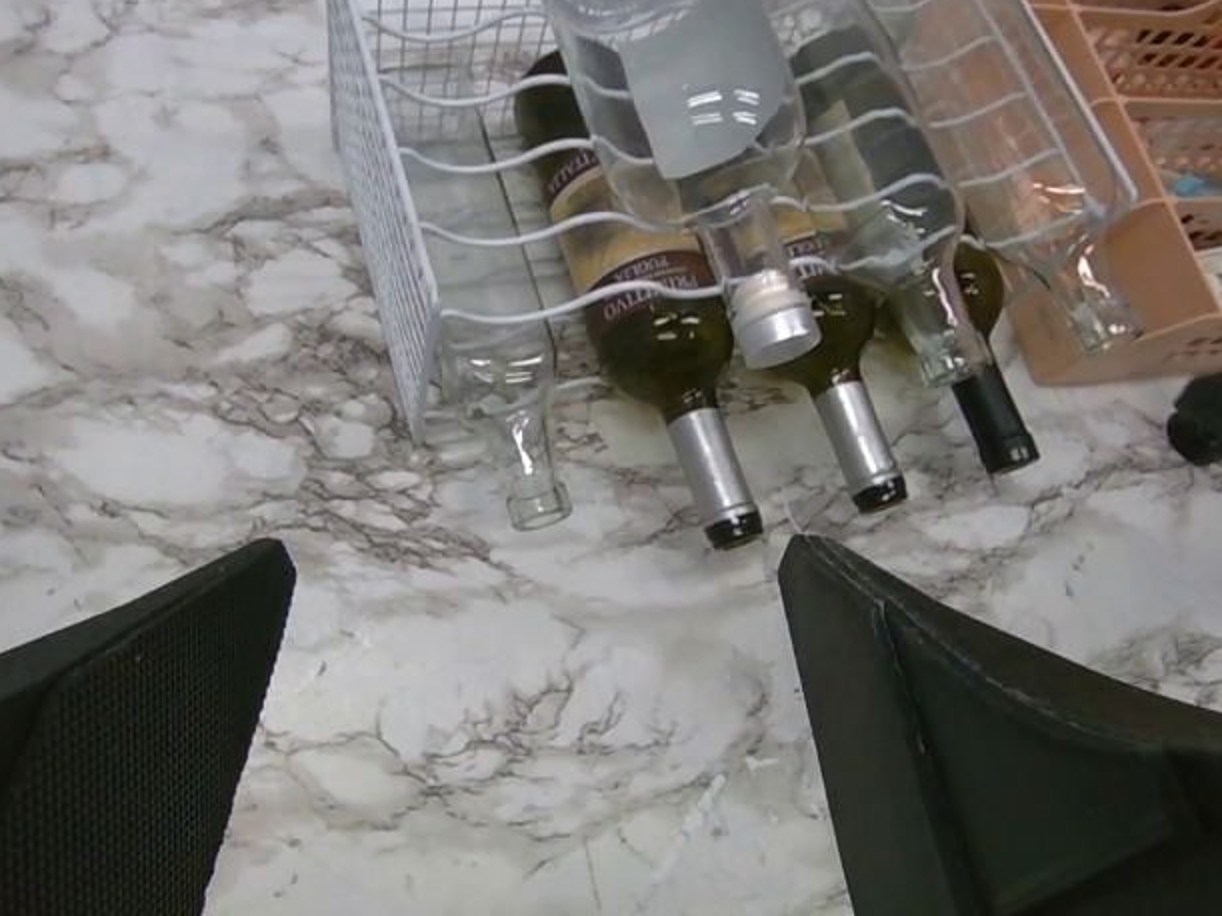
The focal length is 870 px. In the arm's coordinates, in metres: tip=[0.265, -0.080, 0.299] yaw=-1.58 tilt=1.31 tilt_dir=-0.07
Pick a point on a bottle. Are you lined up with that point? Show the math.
Bottle: pixel (661, 337)
Going straight down, the gripper lands at: (425, 737)
Offset right in the picture ≈ 0.100 m
Offset up in the picture ≈ 0.186 m
Picture right, in the arm's axes = (cos(yaw), sin(yaw)) = (cos(-1.58), sin(-1.58)) = (-0.009, -1.000)
Picture up, in the arm's axes = (-sin(yaw), cos(yaw)) = (1.000, -0.009)
Move = offset right × picture right + offset up × picture up = 0.100 × (-0.009, -1.000) + 0.186 × (1.000, -0.009) = (0.185, -0.102) m
New position = tip + move = (0.265, -0.080) + (0.185, -0.102) = (0.450, -0.182) m
Length of the move = √(0.185² + (-0.102)²) = 0.211 m
Lined up (within 0.02 m)? 0.211 ≥ 0.02, so no
